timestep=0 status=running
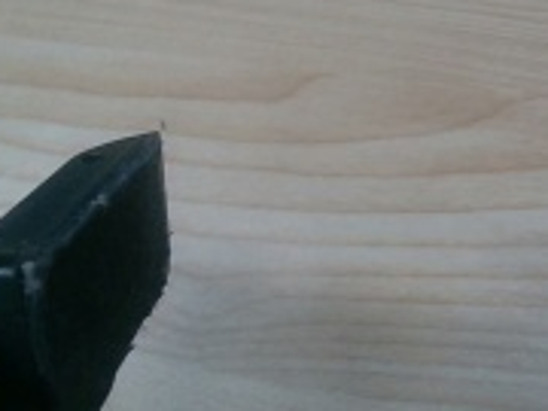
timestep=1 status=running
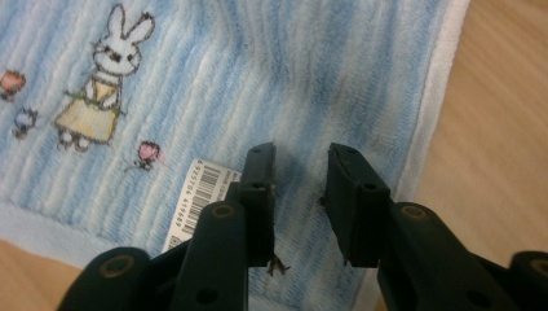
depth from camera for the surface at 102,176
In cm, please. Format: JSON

{"answer_cm": 11.2}

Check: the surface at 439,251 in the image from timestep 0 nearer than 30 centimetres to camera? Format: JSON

{"answer": true}

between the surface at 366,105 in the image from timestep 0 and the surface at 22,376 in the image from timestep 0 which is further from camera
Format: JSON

{"answer": "surface at 366,105 in the image from timestep 0"}

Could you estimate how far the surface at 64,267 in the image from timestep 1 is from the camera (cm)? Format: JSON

{"answer_cm": 10.9}

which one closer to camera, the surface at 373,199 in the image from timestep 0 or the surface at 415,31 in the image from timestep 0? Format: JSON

{"answer": "surface at 373,199 in the image from timestep 0"}

